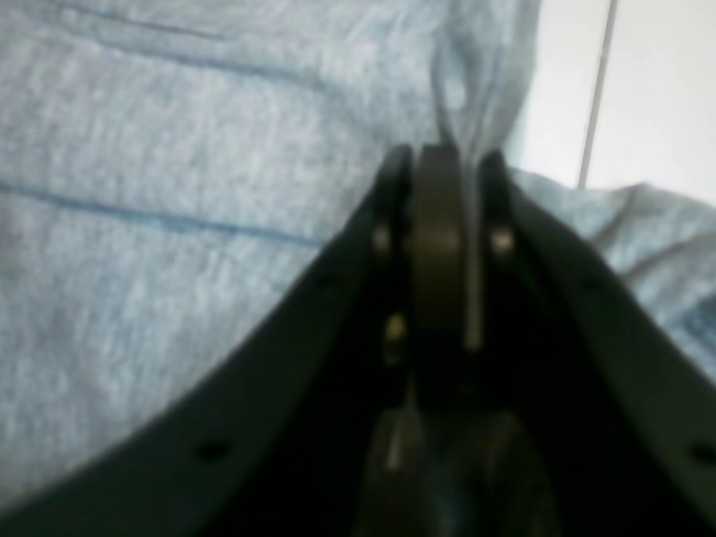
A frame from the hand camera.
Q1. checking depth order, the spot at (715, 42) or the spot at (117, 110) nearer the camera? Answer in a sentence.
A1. The spot at (715, 42) is closest.

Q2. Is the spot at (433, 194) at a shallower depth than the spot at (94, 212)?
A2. Yes

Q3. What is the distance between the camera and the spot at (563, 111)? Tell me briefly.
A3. Roughly 122 mm.

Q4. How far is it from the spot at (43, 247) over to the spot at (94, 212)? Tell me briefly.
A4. About 14 mm.

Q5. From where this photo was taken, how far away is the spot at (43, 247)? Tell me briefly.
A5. 155 mm.

